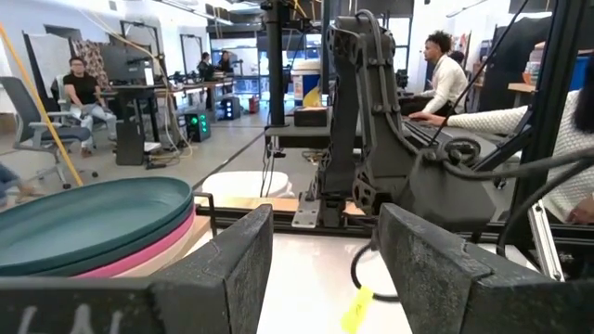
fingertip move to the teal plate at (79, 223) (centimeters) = left: 25.9, down: 11.5 and forward: 19.7
